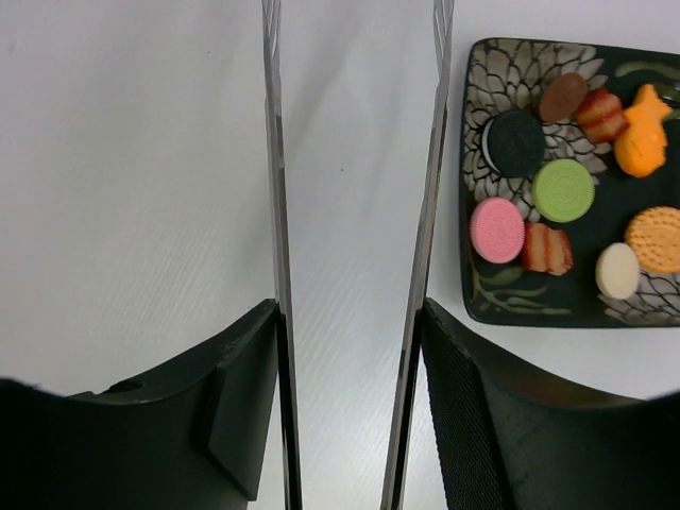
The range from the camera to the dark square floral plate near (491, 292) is 27.8 cm.
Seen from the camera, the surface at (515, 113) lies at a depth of 27.6 cm.
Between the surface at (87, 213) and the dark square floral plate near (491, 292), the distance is 27.2 cm.
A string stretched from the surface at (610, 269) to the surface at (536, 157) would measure 9.3 cm.
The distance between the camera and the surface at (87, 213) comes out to 27.0 cm.
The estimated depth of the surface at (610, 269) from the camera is 28.5 cm.
